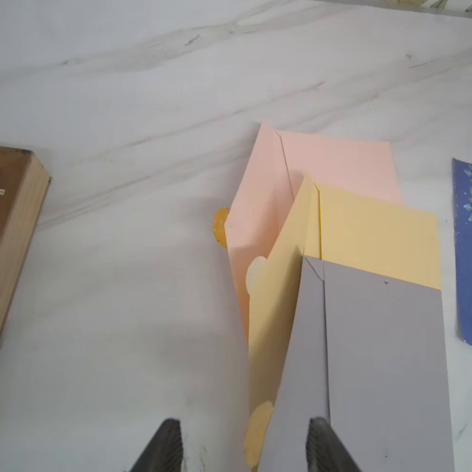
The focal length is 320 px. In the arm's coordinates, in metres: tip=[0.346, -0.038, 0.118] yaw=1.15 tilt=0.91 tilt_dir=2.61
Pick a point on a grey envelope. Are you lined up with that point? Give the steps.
Grey envelope: at (383, 373)
Spot straight below the gripper: (222, 425)
Gap right in the image ≈ 0.107 m
Gap up in the image ≈ 0.029 m
Image right, in the arm's axes = (cos(yaw), sin(yaw)) = (cos(1.15), sin(1.15)) = (0.408, 0.913)
Image up, in the arm's axes = (-sin(yaw), cos(yaw)) = (-0.913, 0.408)
Move = gap right · image right + gap up · image up = 0.107 · (0.408, 0.913) + 0.029 · (-0.913, 0.408) = (0.017, 0.110) m
Goal = tip + move = (0.346, -0.038) + (0.017, 0.110) = (0.363, 0.072) m
Distance to move = √(0.017² + 0.110²) = 0.111 m
Lined up (within 0.02 m)? 0.111 ≥ 0.02, so no
